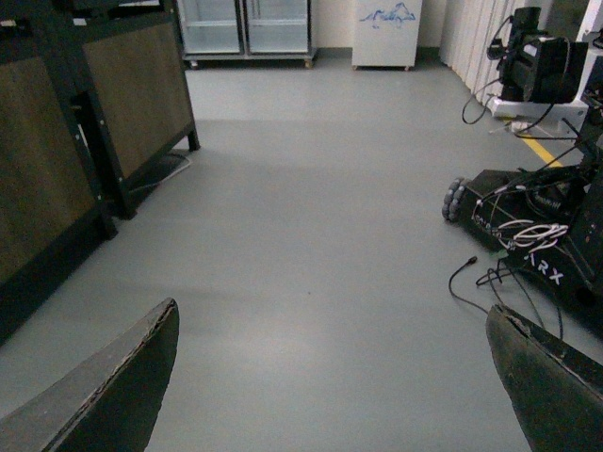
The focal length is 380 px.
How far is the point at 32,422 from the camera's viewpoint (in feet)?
0.197

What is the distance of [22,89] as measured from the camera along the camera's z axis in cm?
91.2

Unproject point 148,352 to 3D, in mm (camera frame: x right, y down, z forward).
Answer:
(-33, 27, 81)

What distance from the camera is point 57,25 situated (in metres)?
0.998

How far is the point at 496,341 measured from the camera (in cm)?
9.5

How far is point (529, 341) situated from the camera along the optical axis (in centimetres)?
8.2

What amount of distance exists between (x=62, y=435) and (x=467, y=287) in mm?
1041

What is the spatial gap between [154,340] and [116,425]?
0.058 feet

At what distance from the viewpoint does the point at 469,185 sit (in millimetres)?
1119

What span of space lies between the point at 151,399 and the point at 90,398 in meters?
0.021

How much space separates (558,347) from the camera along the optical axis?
7.9 centimetres

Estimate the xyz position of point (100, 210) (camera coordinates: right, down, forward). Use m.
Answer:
(-0.649, -0.065, 1.202)

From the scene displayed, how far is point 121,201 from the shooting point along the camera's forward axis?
1.290m

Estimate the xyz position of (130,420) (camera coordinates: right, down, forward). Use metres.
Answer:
(-0.035, 0.039, 0.076)

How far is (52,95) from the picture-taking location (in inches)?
39.38
